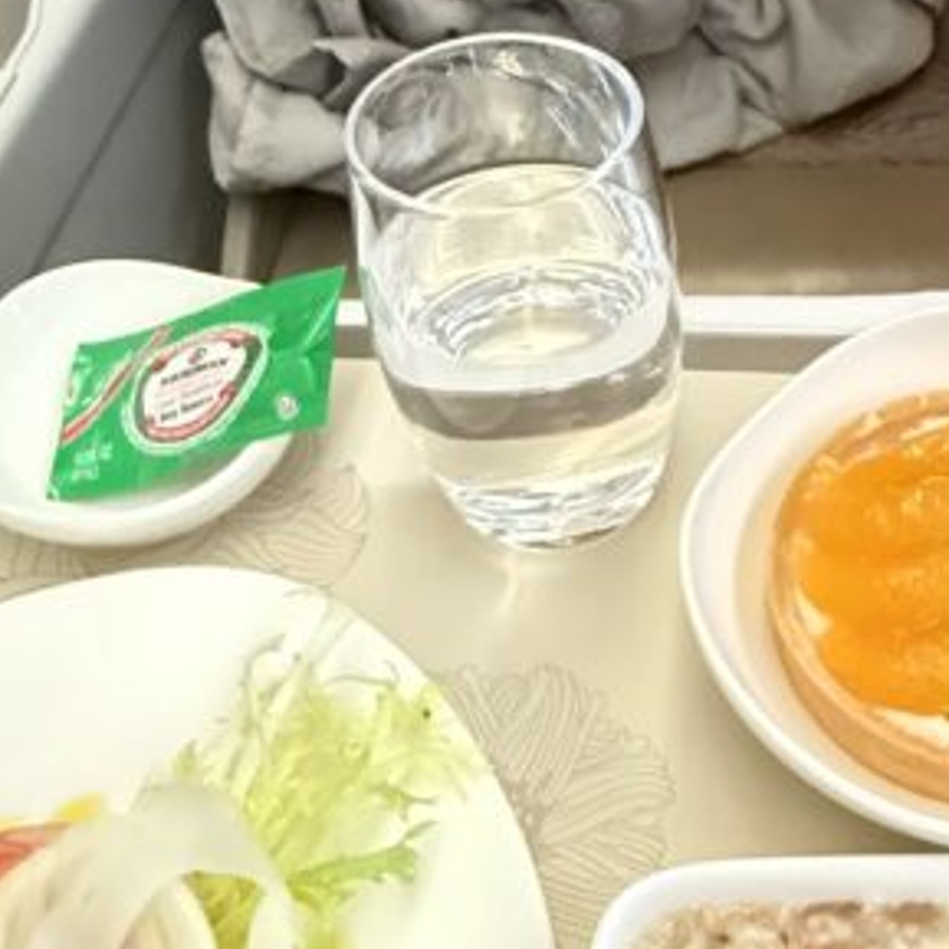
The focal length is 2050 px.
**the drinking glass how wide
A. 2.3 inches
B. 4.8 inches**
A

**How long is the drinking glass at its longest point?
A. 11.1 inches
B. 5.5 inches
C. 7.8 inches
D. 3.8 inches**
D

